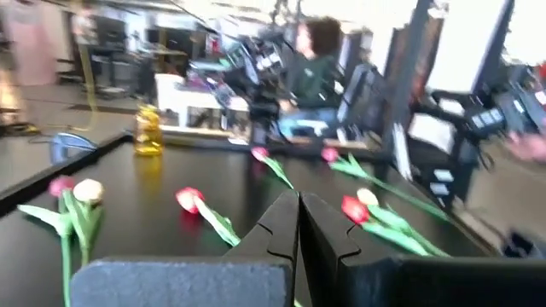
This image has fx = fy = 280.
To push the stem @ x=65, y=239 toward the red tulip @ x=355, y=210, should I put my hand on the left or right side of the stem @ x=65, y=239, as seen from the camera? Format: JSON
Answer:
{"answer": "left"}
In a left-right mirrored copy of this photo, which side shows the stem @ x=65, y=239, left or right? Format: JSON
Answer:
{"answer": "right"}
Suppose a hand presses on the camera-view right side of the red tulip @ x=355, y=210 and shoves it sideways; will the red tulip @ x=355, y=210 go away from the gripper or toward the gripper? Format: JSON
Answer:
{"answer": "toward the gripper"}
